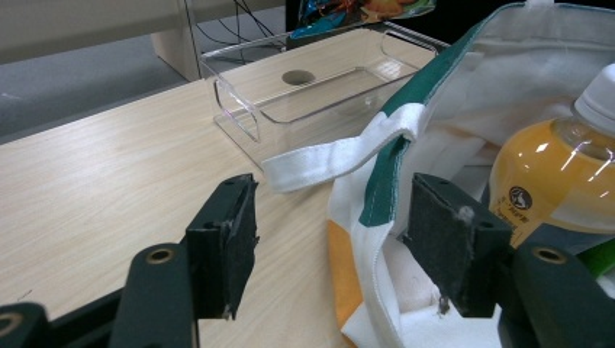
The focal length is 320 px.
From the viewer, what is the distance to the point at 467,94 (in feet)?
0.900

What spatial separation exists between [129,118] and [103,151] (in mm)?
62

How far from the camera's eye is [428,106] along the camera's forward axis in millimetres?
163

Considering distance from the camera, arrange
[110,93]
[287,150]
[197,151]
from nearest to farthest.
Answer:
[287,150] → [197,151] → [110,93]

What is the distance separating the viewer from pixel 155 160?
320 mm

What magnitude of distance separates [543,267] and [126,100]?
71.84 inches

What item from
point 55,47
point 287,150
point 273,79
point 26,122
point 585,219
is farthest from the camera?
point 26,122

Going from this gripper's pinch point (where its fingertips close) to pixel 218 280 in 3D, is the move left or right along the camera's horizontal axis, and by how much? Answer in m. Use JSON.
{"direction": "left", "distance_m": 0.030}

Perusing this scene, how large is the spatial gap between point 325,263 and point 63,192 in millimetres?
245

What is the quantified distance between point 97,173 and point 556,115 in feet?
1.425

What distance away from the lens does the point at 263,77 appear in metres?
0.447

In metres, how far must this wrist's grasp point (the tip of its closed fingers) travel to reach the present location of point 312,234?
0.156

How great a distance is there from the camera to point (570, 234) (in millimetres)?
137

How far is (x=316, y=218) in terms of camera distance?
0.276 metres

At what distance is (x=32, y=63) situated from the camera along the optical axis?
1795 mm

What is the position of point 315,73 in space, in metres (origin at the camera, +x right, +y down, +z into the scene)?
(0.012, -0.152, 0.473)

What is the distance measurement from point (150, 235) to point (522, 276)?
26.0 cm

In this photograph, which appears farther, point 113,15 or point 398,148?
point 113,15

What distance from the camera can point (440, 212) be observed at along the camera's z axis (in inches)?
3.35

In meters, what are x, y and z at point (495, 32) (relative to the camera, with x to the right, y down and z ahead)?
(0.139, -0.105, 0.231)

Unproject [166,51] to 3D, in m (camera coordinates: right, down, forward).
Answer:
(-0.808, -0.702, 1.788)

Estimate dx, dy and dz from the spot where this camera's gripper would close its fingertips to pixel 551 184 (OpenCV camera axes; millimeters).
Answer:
(94, -3, 19)

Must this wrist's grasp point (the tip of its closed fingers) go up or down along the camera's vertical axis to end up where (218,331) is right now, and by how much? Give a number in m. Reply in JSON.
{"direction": "down", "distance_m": 0.095}

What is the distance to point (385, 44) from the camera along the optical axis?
1.478ft

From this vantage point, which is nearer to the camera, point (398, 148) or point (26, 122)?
point (398, 148)

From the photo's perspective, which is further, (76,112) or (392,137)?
(76,112)

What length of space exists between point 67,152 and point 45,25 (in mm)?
1173
